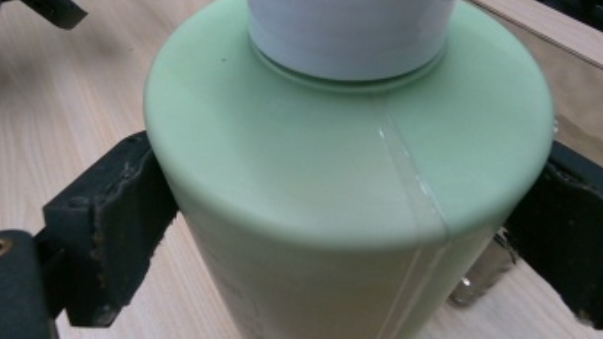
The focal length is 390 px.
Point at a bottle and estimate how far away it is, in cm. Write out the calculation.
Position in the image: (350, 111)
Endpoints: (147, 124), (552, 124)
Size in pixels = 552 - 147 = 405 px
Actual size: about 7.1 cm
Distance = focal length * actual size / size in pixels = 390 * 7.1 / 405 = 6.8 cm
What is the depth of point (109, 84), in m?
0.35
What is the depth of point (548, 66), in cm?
27.1
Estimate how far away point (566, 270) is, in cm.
7.2
